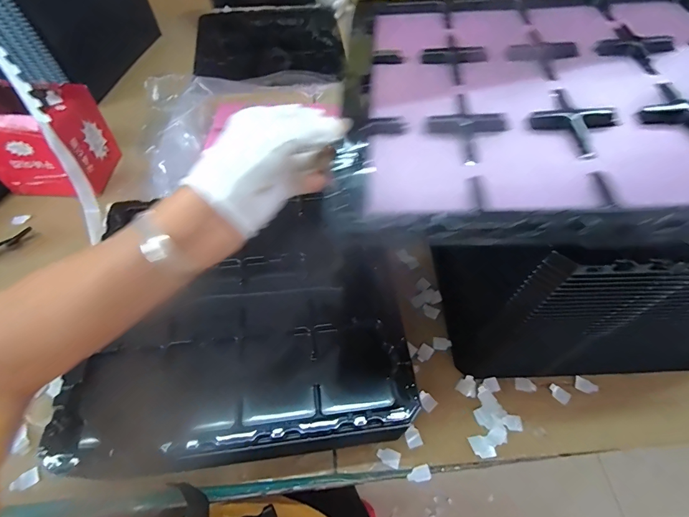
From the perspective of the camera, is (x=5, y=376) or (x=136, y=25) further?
(x=136, y=25)

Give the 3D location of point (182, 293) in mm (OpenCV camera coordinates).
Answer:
(-190, 41, 427)

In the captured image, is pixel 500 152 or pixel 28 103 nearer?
pixel 500 152

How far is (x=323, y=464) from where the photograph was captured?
1.425 feet

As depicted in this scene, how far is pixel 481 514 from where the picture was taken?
37.17 inches

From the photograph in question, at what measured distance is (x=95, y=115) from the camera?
619 mm

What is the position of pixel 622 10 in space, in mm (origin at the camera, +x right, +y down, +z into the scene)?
(273, -244, 358)

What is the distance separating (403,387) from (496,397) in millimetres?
176

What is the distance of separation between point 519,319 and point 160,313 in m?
0.38

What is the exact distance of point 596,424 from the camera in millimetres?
447

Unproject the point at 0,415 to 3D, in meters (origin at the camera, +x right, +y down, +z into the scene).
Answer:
(-0.219, 0.100, 0.233)

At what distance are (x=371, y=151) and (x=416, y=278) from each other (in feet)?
1.03

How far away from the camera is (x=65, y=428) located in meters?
0.35

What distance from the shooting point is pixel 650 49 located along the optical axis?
31.6 cm

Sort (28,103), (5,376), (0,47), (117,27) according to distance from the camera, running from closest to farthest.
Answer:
(5,376) → (0,47) → (28,103) → (117,27)

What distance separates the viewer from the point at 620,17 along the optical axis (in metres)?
0.35

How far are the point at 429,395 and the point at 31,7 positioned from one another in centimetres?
105.3

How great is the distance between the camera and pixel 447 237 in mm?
235

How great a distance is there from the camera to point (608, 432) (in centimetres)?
44.2

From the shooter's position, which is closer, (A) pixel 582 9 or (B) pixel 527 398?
(A) pixel 582 9

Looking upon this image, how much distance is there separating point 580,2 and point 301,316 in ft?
1.45

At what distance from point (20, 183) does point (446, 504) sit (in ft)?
3.85

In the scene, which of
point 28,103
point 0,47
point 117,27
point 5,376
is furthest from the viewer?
point 117,27
